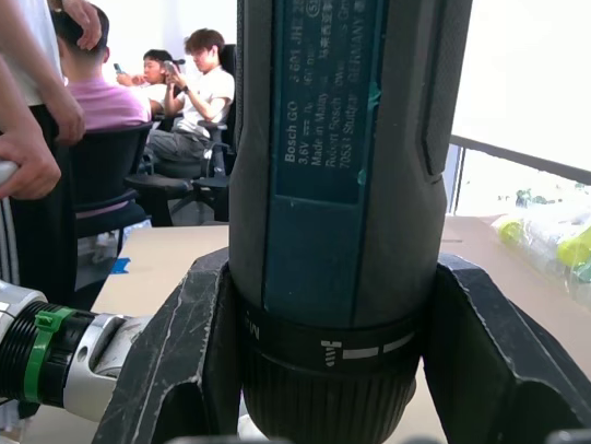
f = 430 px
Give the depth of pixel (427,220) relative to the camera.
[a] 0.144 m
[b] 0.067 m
b

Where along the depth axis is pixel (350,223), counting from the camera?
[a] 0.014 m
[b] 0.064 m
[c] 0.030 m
b

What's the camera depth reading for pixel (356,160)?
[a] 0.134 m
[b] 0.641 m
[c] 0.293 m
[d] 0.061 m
d

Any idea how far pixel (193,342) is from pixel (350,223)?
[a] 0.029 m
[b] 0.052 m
a

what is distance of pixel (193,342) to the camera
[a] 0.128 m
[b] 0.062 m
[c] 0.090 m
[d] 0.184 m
b

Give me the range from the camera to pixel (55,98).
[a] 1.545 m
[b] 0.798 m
b

